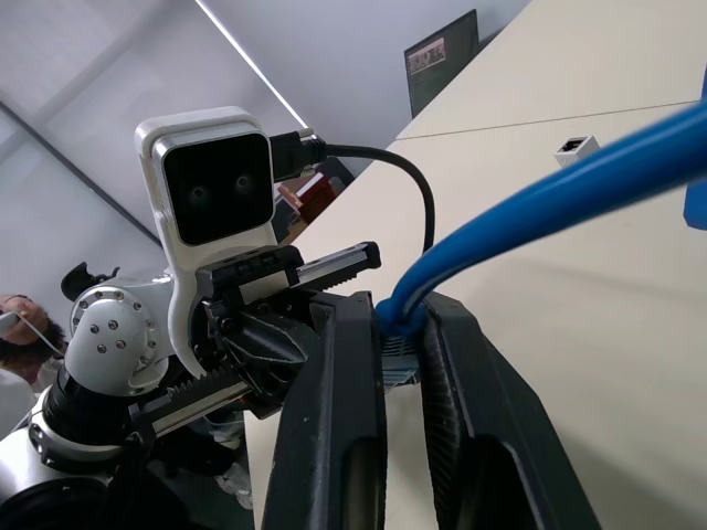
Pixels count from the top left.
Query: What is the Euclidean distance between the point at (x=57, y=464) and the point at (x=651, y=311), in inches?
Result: I'd say 13.2 inches.
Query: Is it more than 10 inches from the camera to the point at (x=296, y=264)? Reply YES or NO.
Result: NO.
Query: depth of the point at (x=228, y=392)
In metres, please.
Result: It's roughly 0.167 metres from the lens.
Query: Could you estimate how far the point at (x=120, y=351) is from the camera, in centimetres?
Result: That's 23.4 centimetres.
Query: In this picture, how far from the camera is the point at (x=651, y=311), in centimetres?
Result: Around 19.3 centimetres.
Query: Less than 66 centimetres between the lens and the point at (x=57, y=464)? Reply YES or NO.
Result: YES.
